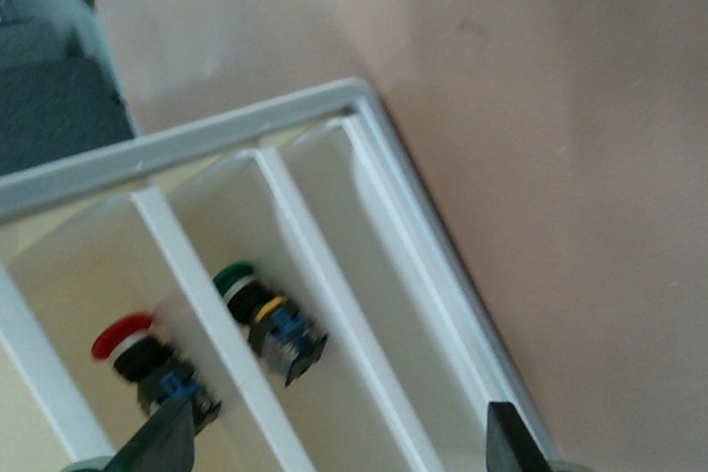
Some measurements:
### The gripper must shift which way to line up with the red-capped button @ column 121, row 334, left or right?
left

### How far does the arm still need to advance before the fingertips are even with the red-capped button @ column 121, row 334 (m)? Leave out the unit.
0.129

